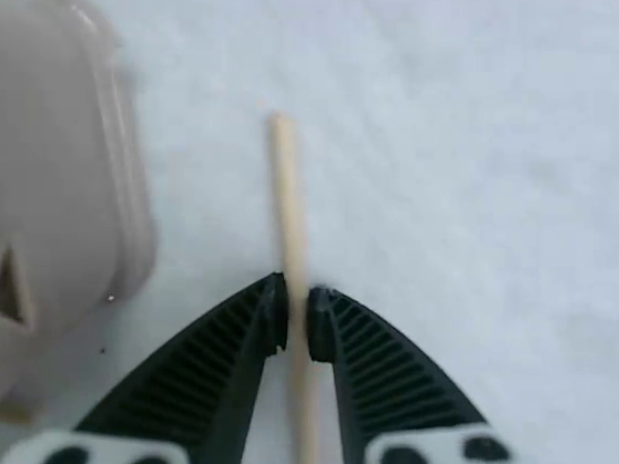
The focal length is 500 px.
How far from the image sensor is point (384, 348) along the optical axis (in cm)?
10.7

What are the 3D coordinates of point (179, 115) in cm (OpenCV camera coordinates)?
(-3.7, -3.3, 14.4)

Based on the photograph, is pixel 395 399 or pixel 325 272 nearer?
pixel 395 399

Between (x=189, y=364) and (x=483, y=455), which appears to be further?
(x=189, y=364)

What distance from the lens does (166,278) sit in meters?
0.158

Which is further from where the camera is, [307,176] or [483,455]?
[307,176]

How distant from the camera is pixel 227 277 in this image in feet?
0.512

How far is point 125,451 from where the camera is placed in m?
0.075

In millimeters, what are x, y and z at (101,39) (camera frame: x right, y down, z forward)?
(-57, -53, 139)

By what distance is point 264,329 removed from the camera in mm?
122

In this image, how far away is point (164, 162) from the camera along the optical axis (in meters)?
0.148

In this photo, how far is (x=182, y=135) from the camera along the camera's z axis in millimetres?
145

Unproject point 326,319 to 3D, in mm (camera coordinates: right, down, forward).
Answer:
(4, 21, 122)

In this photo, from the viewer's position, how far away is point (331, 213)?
0.148 m

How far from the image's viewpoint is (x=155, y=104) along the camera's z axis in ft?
0.471

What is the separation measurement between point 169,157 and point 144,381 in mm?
73

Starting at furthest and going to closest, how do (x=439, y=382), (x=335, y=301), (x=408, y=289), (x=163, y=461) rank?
(x=408, y=289), (x=335, y=301), (x=439, y=382), (x=163, y=461)

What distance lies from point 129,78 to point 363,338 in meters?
0.097

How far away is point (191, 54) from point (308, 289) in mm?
75

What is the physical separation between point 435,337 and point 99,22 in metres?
0.133

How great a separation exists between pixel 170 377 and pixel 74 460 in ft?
0.078

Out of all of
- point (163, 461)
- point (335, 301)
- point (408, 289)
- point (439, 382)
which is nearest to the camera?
point (163, 461)
